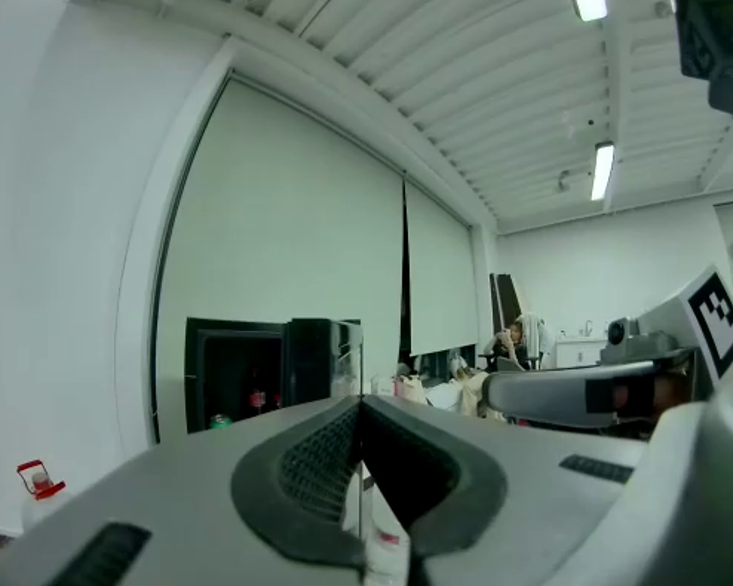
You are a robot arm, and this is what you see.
Operator: How far is the surface at (204, 341) from where the picture was taken? [meters] Round it.
Robot: 0.4 meters.
Operator: Judging from the image, how far is the surface at (399, 134) from the fridge near (258, 373)? [meters] Round it.
Robot: 2.2 meters.
Operator: Under 1 meter from the camera, the surface at (451, 379)?
Robot: No.
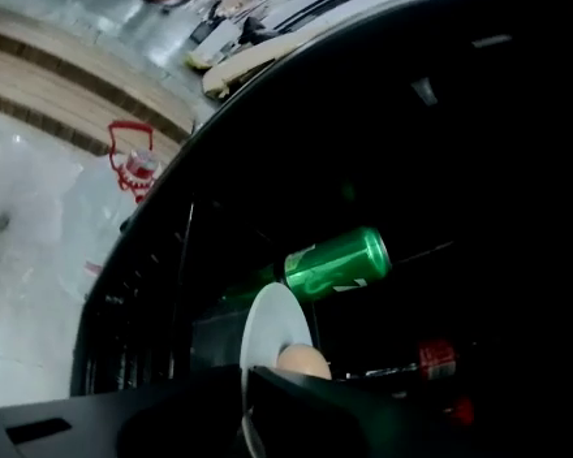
Operator: How far is the green can near (336, 263) from where the picture was taken? [meters] Round it.
Robot: 0.2 meters.
Operator: Judging from the image, how far is the surface at (167, 158) from the green can near (336, 263)? [meters] Round it.
Robot: 1.1 meters.
Operator: Under 2 meters from the camera, the surface at (155, 109)?
Robot: Yes.
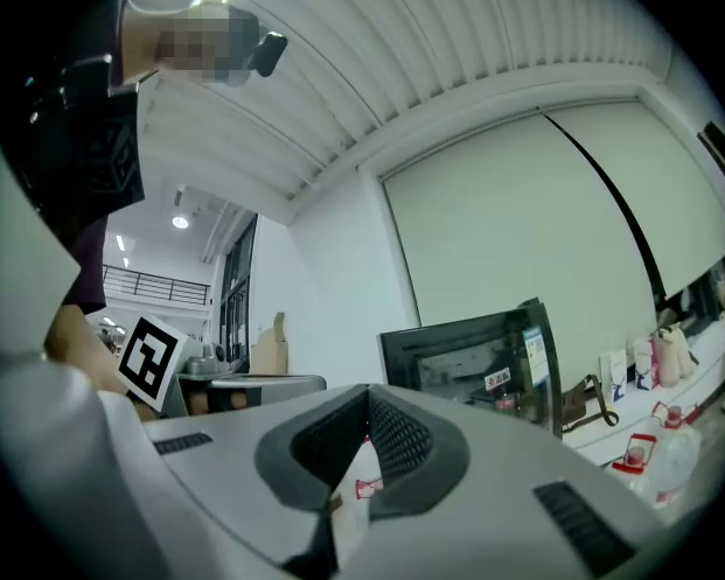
Operator: How far is the surface at (249, 176) from where the picture was taken? [meters] Round it.
Robot: 1.6 meters.
Operator: Judging from the image, how far is the surface at (251, 342) from the surface at (281, 251)? [meters] Round it.
Robot: 1.3 meters.
Operator: Under 3 meters from the camera, the surface at (325, 358)?
Robot: Yes.
